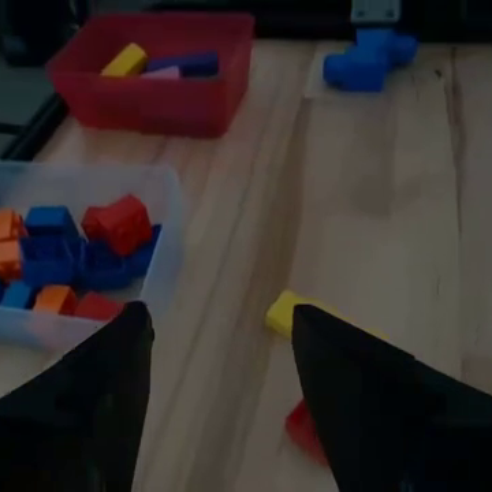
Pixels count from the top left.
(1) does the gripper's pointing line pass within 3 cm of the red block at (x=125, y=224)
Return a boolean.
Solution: false
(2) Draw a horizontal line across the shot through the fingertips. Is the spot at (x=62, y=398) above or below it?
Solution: below
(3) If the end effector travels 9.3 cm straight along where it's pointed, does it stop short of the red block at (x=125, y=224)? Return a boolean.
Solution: true
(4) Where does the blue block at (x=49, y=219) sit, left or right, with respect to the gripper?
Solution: left
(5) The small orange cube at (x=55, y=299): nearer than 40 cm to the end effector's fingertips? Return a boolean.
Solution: true
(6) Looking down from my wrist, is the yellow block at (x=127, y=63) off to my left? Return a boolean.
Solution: true
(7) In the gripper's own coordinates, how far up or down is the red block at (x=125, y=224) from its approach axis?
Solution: down: 0.032 m
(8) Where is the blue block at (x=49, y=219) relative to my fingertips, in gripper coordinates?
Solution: left: 0.119 m, down: 0.040 m, forward: 0.235 m
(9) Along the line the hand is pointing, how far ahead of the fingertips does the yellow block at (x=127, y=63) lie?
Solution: 0.419 m
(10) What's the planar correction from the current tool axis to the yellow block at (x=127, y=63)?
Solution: left: 0.077 m, up: 0.082 m
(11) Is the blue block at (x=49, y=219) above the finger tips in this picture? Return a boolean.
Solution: true
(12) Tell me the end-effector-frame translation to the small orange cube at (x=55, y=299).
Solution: left: 0.099 m, down: 0.076 m, forward: 0.169 m
